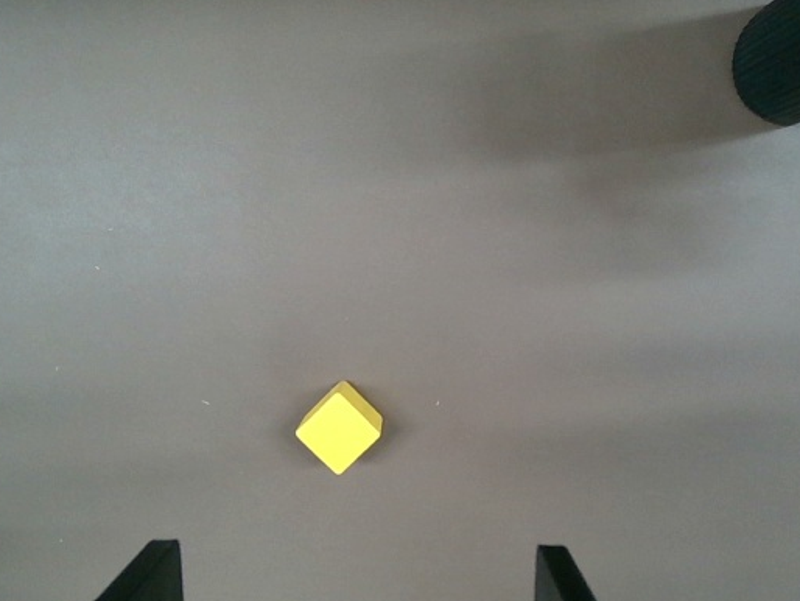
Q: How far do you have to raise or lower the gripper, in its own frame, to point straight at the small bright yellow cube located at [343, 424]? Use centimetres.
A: Move the gripper 3.9 centimetres down.
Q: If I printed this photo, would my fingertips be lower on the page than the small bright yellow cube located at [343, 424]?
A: Yes.
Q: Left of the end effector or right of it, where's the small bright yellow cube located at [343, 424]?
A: The small bright yellow cube located at [343, 424]? left.
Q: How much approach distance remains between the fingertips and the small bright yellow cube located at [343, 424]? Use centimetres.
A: Looks like 29.7 centimetres.
